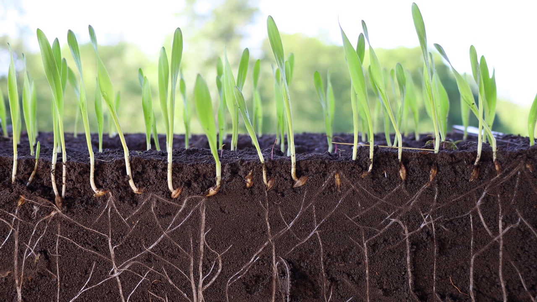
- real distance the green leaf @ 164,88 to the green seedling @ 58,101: 67 mm
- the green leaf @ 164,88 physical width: 5 mm
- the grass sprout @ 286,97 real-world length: 101 mm
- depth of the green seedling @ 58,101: 236 mm
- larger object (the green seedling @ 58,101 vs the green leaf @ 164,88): the green seedling
